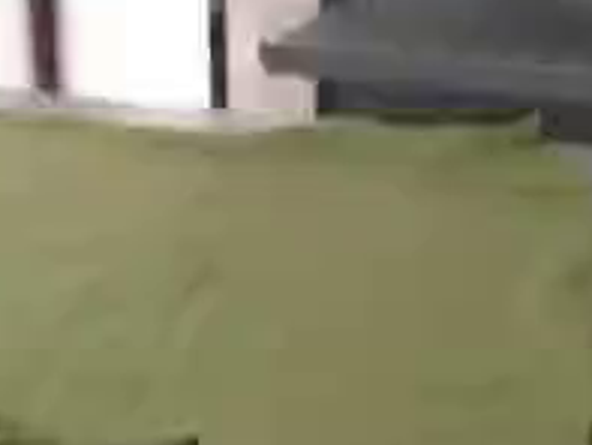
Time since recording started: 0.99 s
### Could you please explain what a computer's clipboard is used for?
A clipboard temporarily stores copied or cut content so that it can be pasted elsewhere.

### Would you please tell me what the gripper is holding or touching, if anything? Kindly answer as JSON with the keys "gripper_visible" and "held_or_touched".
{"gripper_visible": false, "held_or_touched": "cannot be determined"}

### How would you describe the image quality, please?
Blurry, low detail, with blocky compression.

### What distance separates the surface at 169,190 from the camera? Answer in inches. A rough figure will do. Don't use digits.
twenty-three inches

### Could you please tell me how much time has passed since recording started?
It has been 0.99 s since recording started.

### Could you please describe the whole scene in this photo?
A blurry, olive-green surface that looks like fabric fills most of the view. Behind it, along the top, there is a bright white area with a dark reddish vertical strip on the left, a pale pinkish strip near the middle, and a dark grey object with an overhanging edge on the right.

